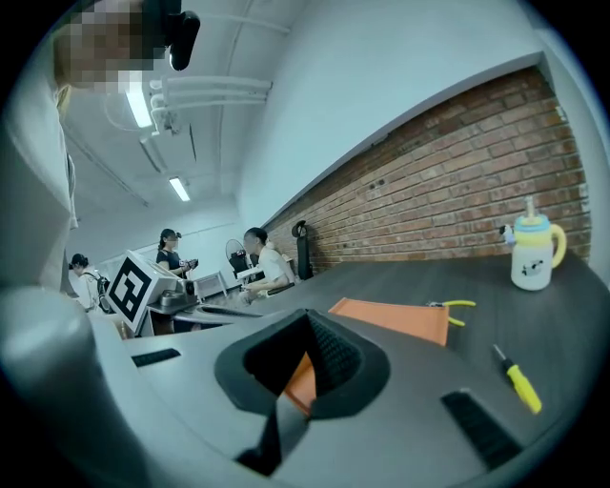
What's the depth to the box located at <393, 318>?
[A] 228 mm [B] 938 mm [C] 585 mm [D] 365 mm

A

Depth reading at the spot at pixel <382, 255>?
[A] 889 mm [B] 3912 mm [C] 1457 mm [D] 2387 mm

A

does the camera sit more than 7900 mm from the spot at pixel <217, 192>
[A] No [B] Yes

A

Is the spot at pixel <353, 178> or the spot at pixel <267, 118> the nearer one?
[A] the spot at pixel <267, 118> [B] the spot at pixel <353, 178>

B

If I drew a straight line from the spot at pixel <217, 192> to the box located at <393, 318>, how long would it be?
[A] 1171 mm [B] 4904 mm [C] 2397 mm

B

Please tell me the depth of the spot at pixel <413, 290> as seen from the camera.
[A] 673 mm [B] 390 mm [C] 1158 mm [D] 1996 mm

B

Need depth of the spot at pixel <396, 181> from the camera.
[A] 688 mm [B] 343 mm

A

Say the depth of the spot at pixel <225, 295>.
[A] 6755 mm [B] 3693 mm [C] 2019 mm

B

